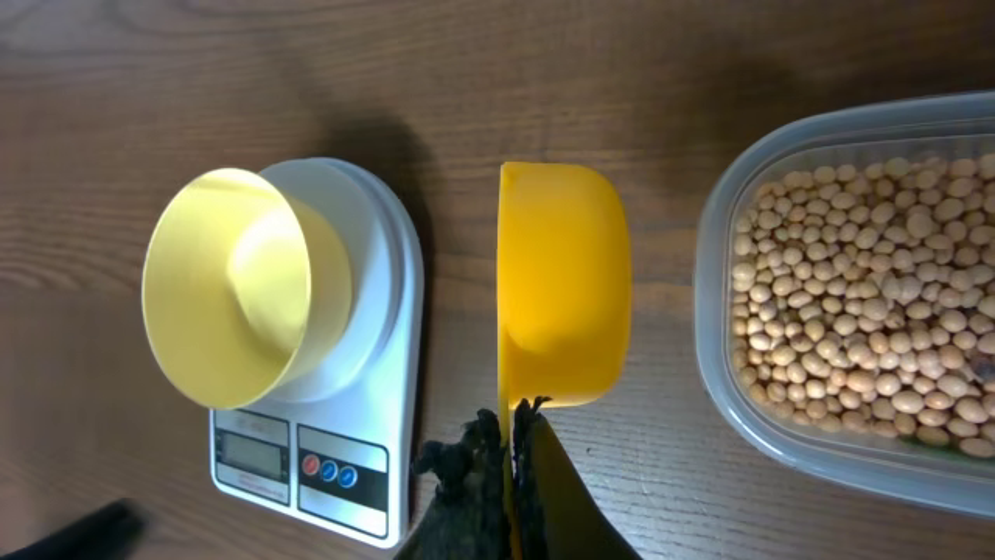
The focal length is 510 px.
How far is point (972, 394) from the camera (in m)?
0.153
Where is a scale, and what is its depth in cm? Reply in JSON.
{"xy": [308, 448], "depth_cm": 30.1}
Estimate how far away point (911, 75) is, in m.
0.210
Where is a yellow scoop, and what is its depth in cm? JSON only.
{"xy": [565, 262], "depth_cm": 10.2}
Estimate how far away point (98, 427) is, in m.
0.415
